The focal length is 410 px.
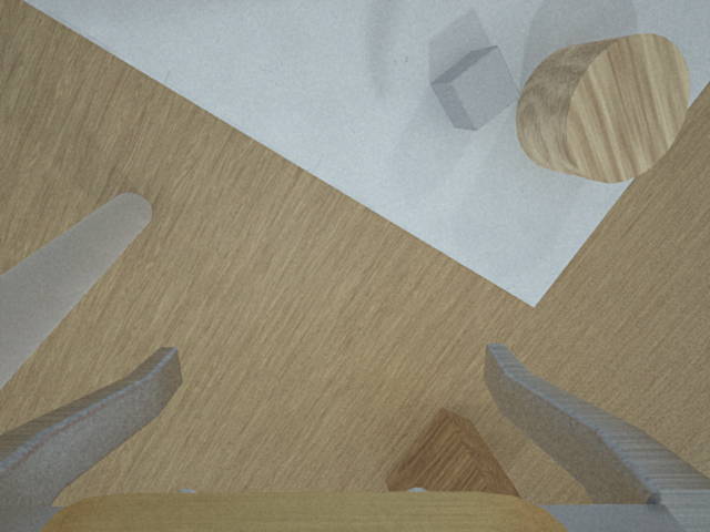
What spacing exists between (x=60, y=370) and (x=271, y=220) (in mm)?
694

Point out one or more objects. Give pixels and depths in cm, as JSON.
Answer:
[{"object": "cylinder", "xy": [605, 106], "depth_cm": 16.9}, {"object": "block", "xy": [476, 89], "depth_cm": 16.8}]

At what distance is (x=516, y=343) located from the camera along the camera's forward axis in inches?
55.23

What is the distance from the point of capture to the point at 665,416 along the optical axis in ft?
5.671

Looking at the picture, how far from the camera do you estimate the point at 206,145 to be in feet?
3.184

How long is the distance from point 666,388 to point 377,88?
202.0 centimetres

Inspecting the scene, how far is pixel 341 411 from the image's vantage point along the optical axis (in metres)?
1.351

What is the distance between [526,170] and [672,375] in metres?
1.916

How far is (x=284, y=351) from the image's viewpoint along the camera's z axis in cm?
122.2

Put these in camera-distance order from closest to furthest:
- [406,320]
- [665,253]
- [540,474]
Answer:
[406,320], [665,253], [540,474]

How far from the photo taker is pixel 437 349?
1.341 meters

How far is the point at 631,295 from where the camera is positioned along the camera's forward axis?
1.435 metres

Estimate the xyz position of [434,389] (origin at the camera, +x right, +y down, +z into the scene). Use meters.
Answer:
(0.270, 0.421, 1.401)

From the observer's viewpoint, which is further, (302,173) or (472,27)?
(302,173)

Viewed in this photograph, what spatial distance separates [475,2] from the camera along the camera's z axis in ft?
0.583

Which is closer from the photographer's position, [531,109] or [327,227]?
[531,109]

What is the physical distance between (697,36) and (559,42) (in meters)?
0.077

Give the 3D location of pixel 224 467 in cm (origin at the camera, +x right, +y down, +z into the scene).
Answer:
(-42.2, 65.2, 133.2)
